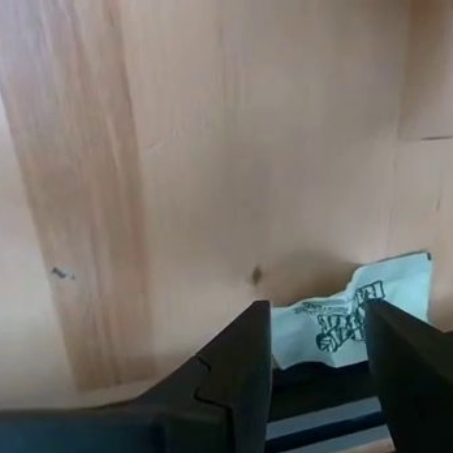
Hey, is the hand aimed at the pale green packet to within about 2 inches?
Yes.
